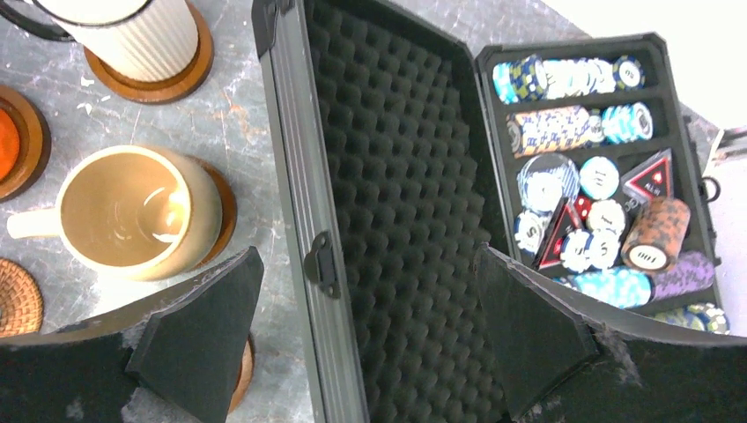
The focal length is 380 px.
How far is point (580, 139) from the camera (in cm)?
34.3
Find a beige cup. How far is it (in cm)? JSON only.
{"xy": [133, 218], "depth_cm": 31.1}
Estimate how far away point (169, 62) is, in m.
0.33
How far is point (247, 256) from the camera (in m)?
0.13
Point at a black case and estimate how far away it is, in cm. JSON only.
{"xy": [397, 167], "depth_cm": 27.1}
